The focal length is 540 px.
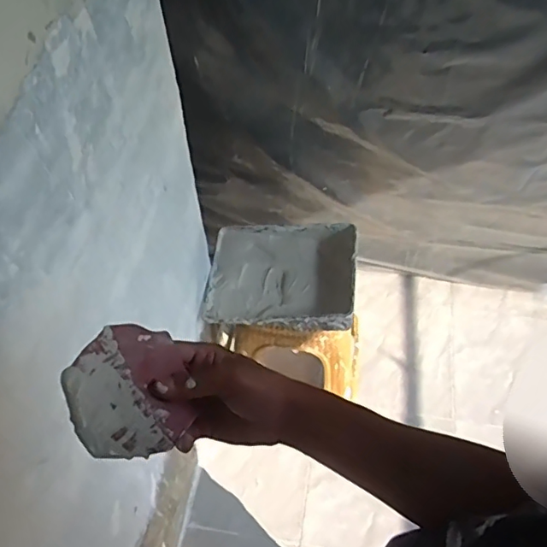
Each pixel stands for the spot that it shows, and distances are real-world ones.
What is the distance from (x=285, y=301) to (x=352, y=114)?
44.4 centimetres

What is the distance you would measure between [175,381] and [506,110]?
90.6 cm

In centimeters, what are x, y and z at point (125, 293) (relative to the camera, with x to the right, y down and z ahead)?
(-21.5, 2.9, 78.5)

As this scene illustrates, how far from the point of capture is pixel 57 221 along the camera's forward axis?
1.953ft

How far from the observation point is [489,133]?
1.127m

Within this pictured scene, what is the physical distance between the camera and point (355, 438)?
46.0 cm

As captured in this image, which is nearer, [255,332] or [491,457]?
[491,457]

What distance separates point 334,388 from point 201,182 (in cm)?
62.9

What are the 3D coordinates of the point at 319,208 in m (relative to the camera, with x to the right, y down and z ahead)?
(0.125, -0.179, 1.485)

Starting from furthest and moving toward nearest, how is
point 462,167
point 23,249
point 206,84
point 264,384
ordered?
point 462,167, point 206,84, point 23,249, point 264,384

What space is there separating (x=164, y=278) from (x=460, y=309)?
1130mm

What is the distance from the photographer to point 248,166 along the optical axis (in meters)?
1.318

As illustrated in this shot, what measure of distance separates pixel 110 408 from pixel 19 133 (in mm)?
287

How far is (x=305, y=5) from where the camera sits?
3.043 ft

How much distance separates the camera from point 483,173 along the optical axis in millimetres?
1261

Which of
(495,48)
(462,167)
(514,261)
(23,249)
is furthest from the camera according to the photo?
(514,261)

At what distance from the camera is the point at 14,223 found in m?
0.524

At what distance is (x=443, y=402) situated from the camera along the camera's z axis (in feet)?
5.121

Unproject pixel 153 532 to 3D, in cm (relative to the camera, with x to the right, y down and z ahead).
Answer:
(-24.9, 53.8, 112.6)

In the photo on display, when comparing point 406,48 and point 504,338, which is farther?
point 504,338

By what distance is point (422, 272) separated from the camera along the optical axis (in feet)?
5.660

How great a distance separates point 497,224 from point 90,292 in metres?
1.121
